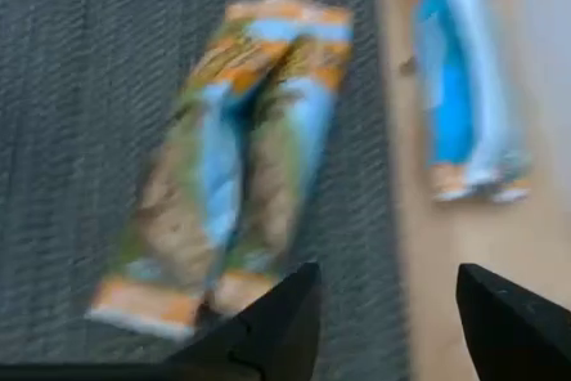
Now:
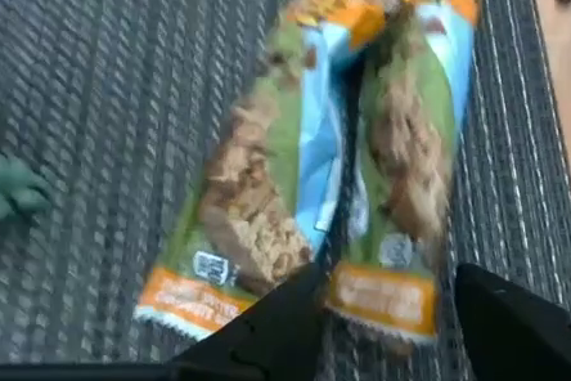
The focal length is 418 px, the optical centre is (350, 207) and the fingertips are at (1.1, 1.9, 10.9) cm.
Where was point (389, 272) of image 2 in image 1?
[253, 275]
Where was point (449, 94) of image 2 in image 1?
[304, 148]
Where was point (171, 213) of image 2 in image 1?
[97, 224]
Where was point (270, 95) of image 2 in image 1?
[180, 139]
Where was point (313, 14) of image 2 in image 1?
[209, 72]
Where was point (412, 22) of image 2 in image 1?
[281, 86]
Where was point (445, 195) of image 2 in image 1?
[294, 220]
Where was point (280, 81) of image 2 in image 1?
[186, 127]
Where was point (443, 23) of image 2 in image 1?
[305, 91]
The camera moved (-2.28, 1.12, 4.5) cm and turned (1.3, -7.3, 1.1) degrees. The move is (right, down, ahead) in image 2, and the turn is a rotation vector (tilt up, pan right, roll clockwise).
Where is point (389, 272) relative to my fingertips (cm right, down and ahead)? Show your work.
Same point in image 1: (253, 275)
Lens distortion: small
Without the rotation = (253, 275) rotated by (-1.3, 7.3, -1.1) degrees = (309, 285)
Disparity in x = 309 − 389 = -80 px
Pixels from centre = 309 − 350 = -41 px
Depth = (focal length × move right − pixels from centre × move ahead) ÷ disparity = (418 × (-2.28) − (-41) × 4.5) ÷ (-80) = (-953.04 − (-184.5)) ÷ (-80) = -768.54 ÷ (-80) = 9.6 cm
Right of the camera = (x − centre x) × depth ÷ focal length = (389 − 350) × 9.6 ÷ 418 = 0.9 cm
Down from the camera = (y − centre y) × depth ÷ focal length = (272 − 207) × 9.6 ÷ 418 = 1.5 cm
From the fingertips = (right, down, depth) − fingertips = (0.9, 1.5, 9.6) − (1.1, 1.9, 10.9) = (-0.2, -0.4, -1.3) cm
Between the fingers? yes
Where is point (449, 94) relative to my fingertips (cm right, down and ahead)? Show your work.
Same point in image 1: (304, 148)
Lens distortion: small
Without the rotation = (304, 148) rotated by (-1.3, 7.3, -1.1) degrees = (356, 158)
Disparity in x = 356 − 449 = -93 px
Pixels from centre = 356 − 350 = 6 px
Depth = (focal length × move right − pixels from centre × move ahead) ÷ disparity = (418 × (-2.28) − 6 × 4.5) ÷ (-93) = (-953.04 − 27) ÷ (-93) = -980.04 ÷ (-93) = 10.5 cm
Right of the camera = (x − centre x) × depth ÷ focal length = (449 − 350) × 10.5 ÷ 418 = 2.5 cm
Down from the camera = (y − centre y) × depth ÷ focal length = (94 − 207) × 10.5 ÷ 418 = -2.8 cm
From the fingertips = (right, down, depth) − fingertips = (2.5, -2.8, 10.5) − (1.1, 1.9, 10.9) = (1.4, -4.7, -0.4) cm
Between the fingers? no
